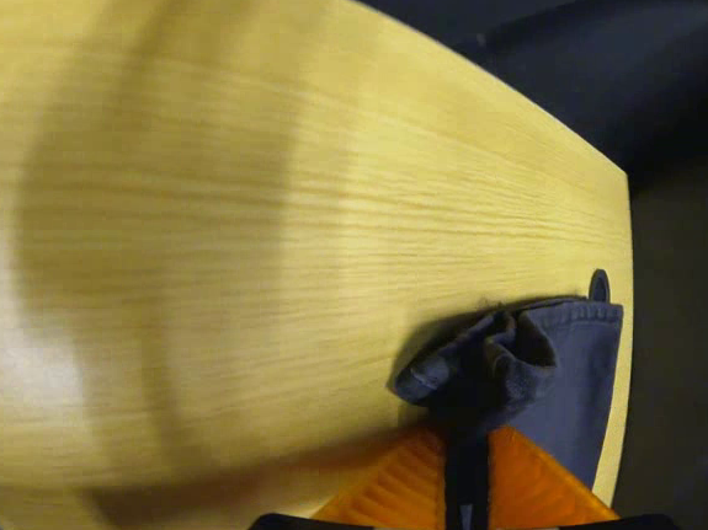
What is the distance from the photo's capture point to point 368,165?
0.460 feet

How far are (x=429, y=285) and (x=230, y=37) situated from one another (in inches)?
5.17

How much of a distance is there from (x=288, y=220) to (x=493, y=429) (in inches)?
4.24

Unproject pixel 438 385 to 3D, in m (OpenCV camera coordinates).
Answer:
(0.031, 0.054, 0.144)

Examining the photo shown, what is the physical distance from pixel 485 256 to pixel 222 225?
5.03 inches

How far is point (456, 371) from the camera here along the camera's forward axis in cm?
14.8

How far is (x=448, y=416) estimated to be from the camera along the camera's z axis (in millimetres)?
141

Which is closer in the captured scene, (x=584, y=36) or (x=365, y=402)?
(x=365, y=402)

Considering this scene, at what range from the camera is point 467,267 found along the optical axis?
17.6 centimetres

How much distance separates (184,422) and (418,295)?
10.3cm

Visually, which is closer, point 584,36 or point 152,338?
point 152,338

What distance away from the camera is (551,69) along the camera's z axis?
1.459 ft

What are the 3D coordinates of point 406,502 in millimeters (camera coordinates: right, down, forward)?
(8, 69, 84)

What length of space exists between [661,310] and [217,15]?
1.617 ft

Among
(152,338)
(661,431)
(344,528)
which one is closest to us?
(344,528)

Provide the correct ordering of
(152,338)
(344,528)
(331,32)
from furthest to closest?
(331,32), (152,338), (344,528)

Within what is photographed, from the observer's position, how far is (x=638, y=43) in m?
0.326

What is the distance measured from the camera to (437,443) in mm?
122

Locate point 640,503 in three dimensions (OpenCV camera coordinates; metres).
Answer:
(0.357, 0.388, 0.339)

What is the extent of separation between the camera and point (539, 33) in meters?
0.423

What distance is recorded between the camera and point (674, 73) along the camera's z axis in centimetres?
30.1

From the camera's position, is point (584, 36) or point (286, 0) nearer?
point (286, 0)
